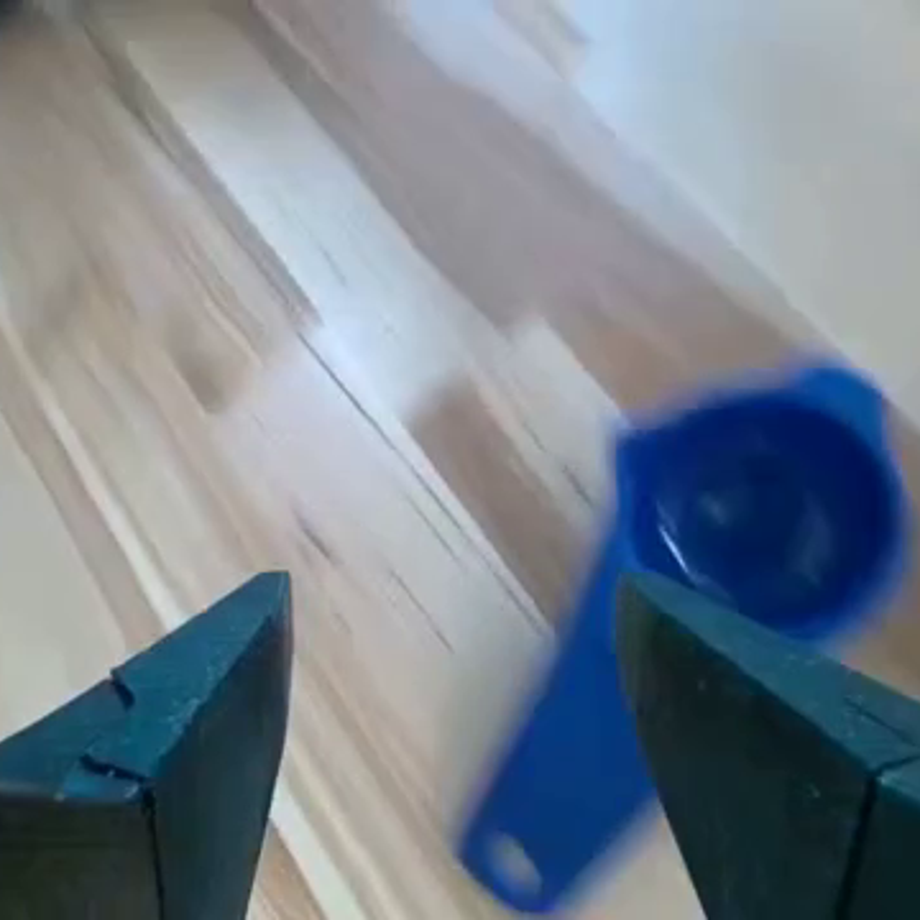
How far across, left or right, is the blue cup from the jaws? 7.0 centimetres right
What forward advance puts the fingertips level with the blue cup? about 6.8 centimetres
